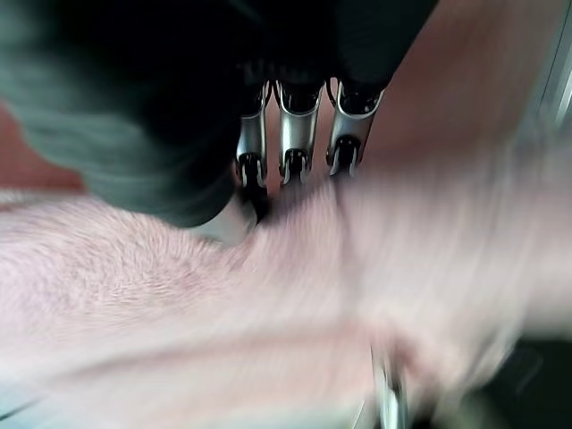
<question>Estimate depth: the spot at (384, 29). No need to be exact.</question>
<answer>The spot at (384, 29) sits about 0.08 m away.</answer>
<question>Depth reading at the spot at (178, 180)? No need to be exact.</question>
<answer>Close to 0.06 m.</answer>
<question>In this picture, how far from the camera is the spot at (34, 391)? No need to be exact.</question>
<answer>0.20 m.</answer>
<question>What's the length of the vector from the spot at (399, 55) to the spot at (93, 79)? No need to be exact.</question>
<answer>Somewhere around 0.09 m.</answer>
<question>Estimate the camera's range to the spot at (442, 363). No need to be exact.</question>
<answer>0.16 m or so.</answer>
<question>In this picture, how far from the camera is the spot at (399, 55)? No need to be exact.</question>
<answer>The depth is 0.09 m.</answer>
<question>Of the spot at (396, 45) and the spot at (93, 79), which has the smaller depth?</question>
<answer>The spot at (93, 79), by the look of it.</answer>
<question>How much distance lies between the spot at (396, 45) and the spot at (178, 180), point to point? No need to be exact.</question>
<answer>My estimate is 0.08 m.</answer>
